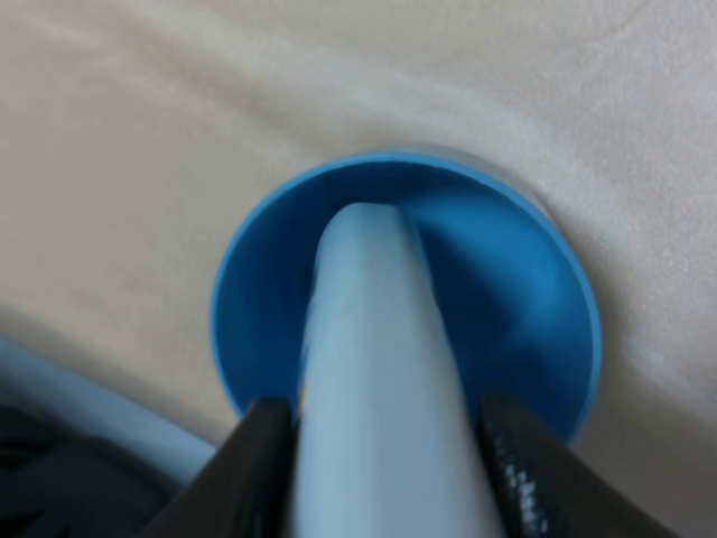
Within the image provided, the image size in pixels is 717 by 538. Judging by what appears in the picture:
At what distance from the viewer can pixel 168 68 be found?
24.3 centimetres

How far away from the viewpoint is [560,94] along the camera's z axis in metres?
0.222

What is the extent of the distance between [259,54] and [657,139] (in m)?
0.134

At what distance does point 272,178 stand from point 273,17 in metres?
0.055

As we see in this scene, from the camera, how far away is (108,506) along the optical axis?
17.24 inches

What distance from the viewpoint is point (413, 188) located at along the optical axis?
228 mm

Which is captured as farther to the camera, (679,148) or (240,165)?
(240,165)

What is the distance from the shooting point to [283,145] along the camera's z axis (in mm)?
244

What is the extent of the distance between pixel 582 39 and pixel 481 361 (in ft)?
0.371

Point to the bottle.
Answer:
[375, 371]

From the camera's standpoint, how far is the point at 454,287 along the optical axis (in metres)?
0.245

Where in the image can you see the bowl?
[527, 304]

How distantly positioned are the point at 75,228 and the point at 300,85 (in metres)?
0.108

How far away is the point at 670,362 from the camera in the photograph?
24.3 cm

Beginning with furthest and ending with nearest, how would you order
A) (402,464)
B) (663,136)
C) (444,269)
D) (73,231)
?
(73,231), (444,269), (663,136), (402,464)

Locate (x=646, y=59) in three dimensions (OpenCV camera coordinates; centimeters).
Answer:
(8.9, -6.5, 21.3)

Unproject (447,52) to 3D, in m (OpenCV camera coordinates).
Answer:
(0.028, -0.071, 0.224)

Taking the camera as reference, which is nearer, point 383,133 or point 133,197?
point 383,133

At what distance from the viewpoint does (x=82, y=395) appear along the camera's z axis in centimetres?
51.0
